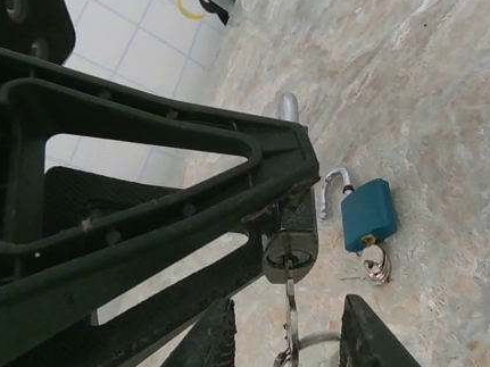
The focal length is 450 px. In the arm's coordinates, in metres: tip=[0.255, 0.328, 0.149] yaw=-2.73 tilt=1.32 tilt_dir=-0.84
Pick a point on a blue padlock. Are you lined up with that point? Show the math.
Blue padlock: pixel (368, 213)
Where the gripper would land if it went straight down: (287, 321)
Gap right in the picture ≈ -0.072 m (measured in the arm's xy plane; from this camera angle, the point appears right of the landing spot)
Gap up in the picture ≈ 0.117 m
Picture right, in the arm's axes = (cos(yaw), sin(yaw)) = (cos(-2.73), sin(-2.73)) = (-0.916, -0.400)
Picture up, in the arm's axes = (-sin(yaw), cos(yaw)) = (0.400, -0.916)
Move = gap right × picture right + gap up × picture up = -0.072 × (-0.916, -0.400) + 0.117 × (0.400, -0.916) = (0.113, -0.078) m
Goal = tip + move = (0.255, 0.328) + (0.113, -0.078) = (0.368, 0.250) m
Distance to move = √(0.113² + (-0.078)²) = 0.137 m
Lined up (within 0.02 m)? 0.137 ≥ 0.02, so no
